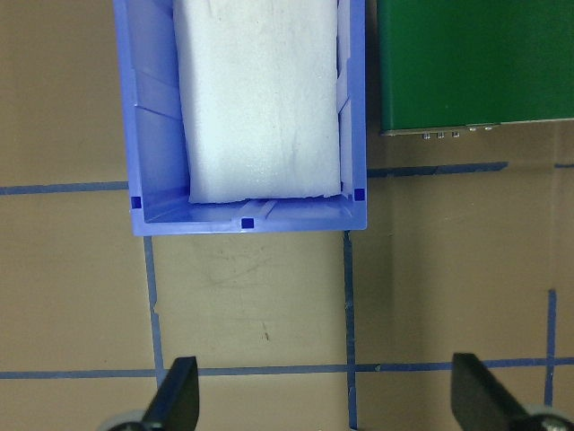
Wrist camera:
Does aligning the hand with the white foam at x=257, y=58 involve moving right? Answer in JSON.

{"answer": false}

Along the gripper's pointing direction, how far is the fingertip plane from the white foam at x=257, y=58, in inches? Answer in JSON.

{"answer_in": 11.7}

